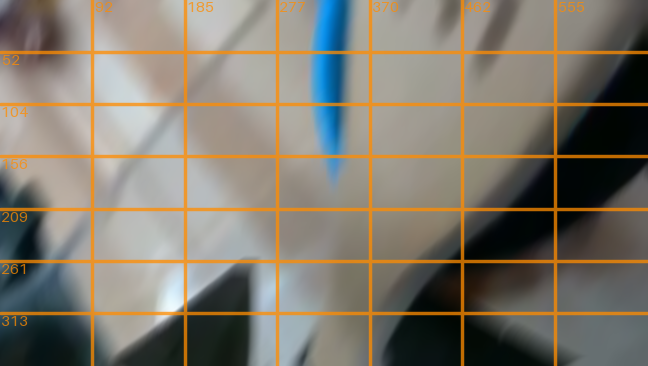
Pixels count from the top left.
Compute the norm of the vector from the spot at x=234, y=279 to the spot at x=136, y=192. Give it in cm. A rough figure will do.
20 cm
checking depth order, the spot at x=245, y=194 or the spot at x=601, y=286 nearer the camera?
the spot at x=601, y=286
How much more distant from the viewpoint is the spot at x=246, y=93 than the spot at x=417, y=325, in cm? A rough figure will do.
15 cm
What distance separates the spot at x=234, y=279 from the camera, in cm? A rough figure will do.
9 cm
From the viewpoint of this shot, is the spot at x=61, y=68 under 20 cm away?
no
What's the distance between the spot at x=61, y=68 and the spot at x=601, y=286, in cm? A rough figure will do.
30 cm
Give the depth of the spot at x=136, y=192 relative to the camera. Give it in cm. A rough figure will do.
27 cm
